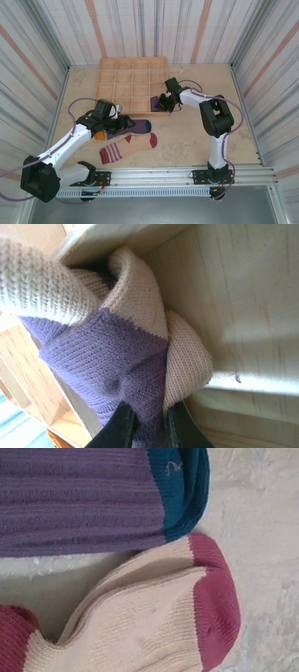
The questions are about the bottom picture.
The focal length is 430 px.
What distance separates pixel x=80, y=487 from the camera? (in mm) 194 millimetres.
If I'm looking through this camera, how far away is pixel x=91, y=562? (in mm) 217 millimetres.
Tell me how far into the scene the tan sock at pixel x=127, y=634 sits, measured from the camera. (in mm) 230 millimetres.
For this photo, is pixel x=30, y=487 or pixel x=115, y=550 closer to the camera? Pixel x=30, y=487.
